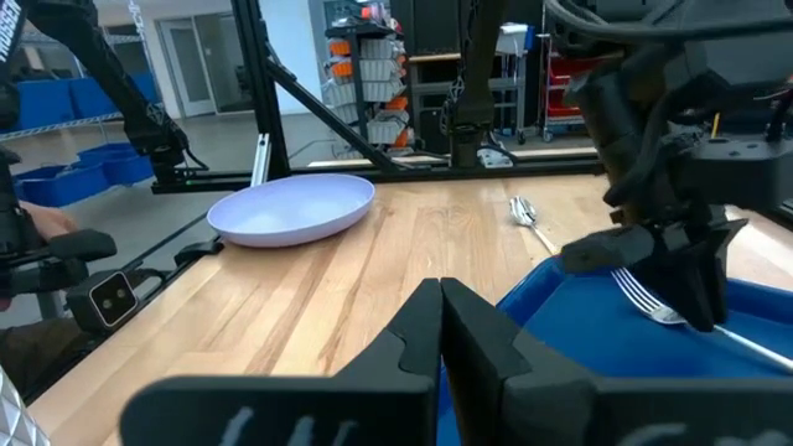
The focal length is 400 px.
Q1. How would you describe where the fork at (642, 299) is, relative to the fingers, on all three gripper axes? No need to be exact. Use a full sentence.
A1. The TCP reaches the fork at (642, 299) after a tool-frame translation of 0.20 metres to the right, 0.12 metres down and 0.20 metres forward.

